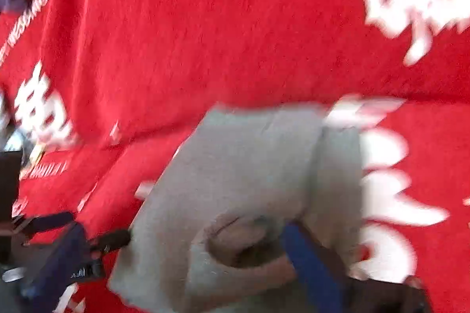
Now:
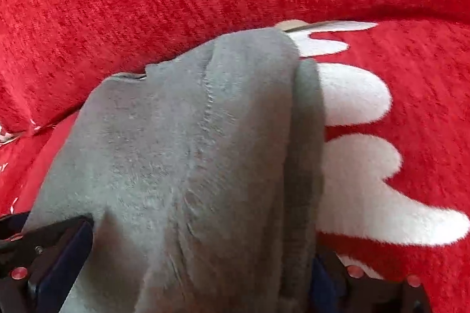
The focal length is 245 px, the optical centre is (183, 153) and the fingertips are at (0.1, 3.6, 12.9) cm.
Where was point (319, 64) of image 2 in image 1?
[363, 128]
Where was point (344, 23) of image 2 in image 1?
[382, 101]
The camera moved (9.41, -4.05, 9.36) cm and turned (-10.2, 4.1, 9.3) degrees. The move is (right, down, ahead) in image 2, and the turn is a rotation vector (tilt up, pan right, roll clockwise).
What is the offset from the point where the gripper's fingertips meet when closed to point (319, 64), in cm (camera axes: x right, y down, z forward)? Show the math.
Same point in image 1: (363, 128)
Lens distortion: too large to triangulate
Depth ≈ 16.4 cm
Right of the camera ≈ 10.8 cm
Down from the camera ≈ -7.1 cm
Offset = (right, down, depth) - fingertips = (10.8, -7.1, 16.4) - (0.1, 3.6, 12.9) = (10.7, -10.7, 3.5) cm
Between the fingers? no
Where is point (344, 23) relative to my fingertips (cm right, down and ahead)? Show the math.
Same point in image 1: (382, 101)
Lens distortion: too large to triangulate
Depth ≈ 16.9 cm
Right of the camera ≈ 15.2 cm
Down from the camera ≈ -12.3 cm
Offset = (right, down, depth) - fingertips = (15.2, -12.3, 16.9) - (0.1, 3.6, 12.9) = (15.1, -15.9, 4.0) cm
Between the fingers? no
